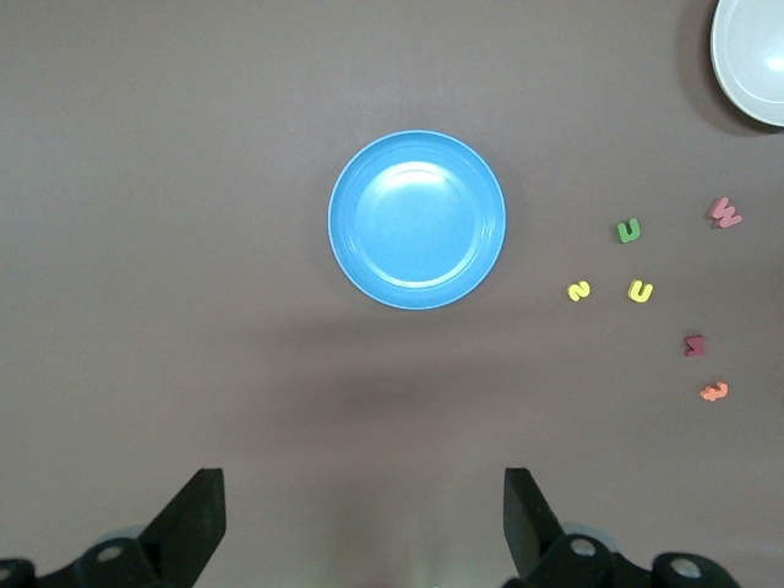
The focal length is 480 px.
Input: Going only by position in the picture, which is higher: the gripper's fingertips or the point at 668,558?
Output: the gripper's fingertips
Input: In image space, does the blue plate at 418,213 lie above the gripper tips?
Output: yes
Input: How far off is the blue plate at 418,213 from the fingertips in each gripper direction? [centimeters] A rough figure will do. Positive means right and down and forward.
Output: 4, -13, 39
